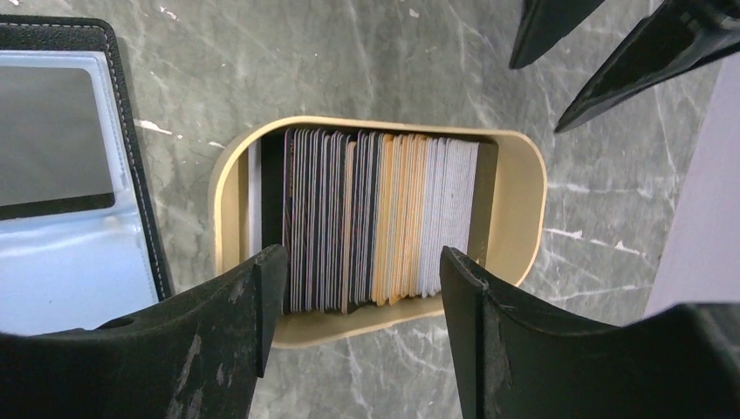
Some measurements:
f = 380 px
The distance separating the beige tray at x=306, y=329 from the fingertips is 5.3 cm.
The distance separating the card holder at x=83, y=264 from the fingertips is 11.4 cm.
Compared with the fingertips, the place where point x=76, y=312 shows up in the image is lower.
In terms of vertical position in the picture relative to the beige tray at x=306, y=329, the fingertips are further up.
